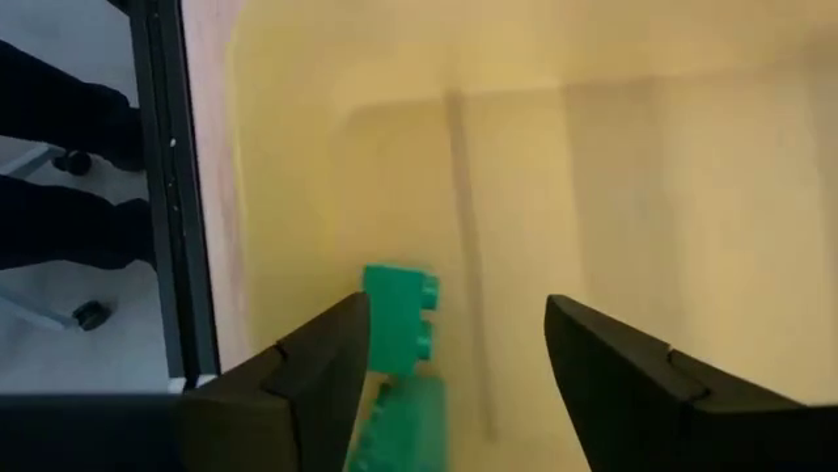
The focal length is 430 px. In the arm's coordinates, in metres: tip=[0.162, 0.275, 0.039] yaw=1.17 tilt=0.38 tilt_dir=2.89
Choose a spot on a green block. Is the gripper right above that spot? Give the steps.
Green block: pixel (402, 290)
Where the gripper would land: (455, 289)
Offset right in the image ≈ -0.017 m
Offset up in the image ≈ 0.002 m
Image right, in the arm's axes = (cos(yaw), sin(yaw)) = (cos(1.17), sin(1.17)) = (0.390, 0.921)
Image up, in the arm's axes = (-sin(yaw), cos(yaw)) = (-0.921, 0.390)
Move = offset right × image right + offset up × image up = -0.017 × (0.390, 0.921) + 0.002 × (-0.921, 0.390) = (-0.008, -0.015) m
Goal = tip + move = (0.162, 0.275) + (-0.008, -0.015) = (0.154, 0.260) m
Length of the move = √((-0.008)² + (-0.015)²) = 0.017 m
Lined up (within 0.02 m)? 0.017 < 0.02, so yes
